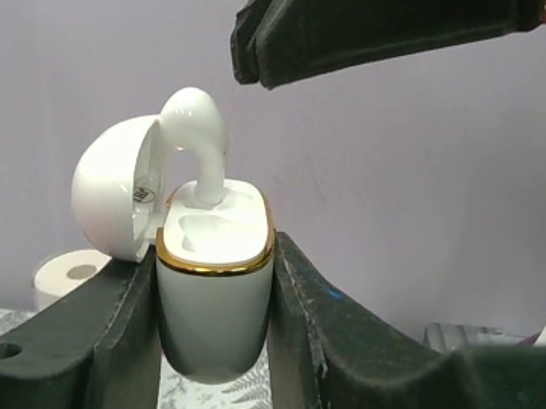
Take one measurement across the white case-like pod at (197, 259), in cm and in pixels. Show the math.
True span ≈ 5.2 cm
Opposite edges: (123, 121), (253, 362)
Apparent span = √((253 − 123)² + (362 − 121)²) = 274 px
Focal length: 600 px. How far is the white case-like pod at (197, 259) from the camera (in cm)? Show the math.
Depth = focal length × true span ÷ apparent span = 600 × 5.2 ÷ 274 = 11.4 cm
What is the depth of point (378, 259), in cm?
75.8
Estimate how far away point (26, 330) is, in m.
0.082
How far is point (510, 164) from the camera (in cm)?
68.8
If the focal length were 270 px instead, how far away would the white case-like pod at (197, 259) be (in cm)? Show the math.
Depth = focal length × true span ÷ apparent span = 270 × 5.2 ÷ 274 = 5.1 cm
